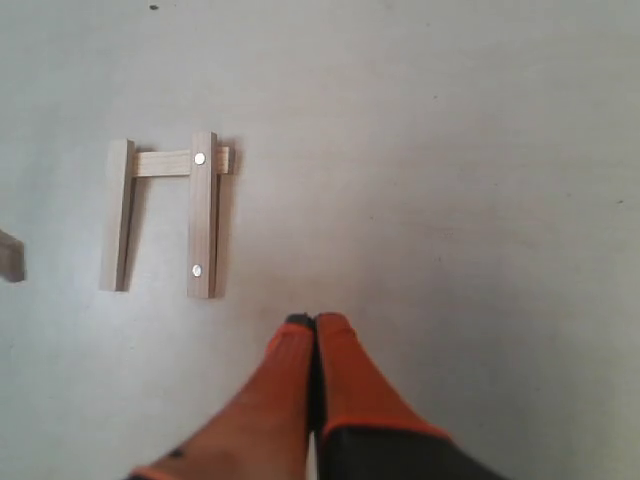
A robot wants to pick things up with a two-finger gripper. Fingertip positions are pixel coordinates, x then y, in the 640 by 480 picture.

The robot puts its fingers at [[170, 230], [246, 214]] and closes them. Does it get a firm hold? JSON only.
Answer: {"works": true}

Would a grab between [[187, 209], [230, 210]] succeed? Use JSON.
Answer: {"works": true}

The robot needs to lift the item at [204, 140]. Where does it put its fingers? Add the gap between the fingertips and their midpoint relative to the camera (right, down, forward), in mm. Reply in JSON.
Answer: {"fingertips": [[184, 217], [232, 214]], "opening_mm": 39, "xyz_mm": [-73, -2, 328]}

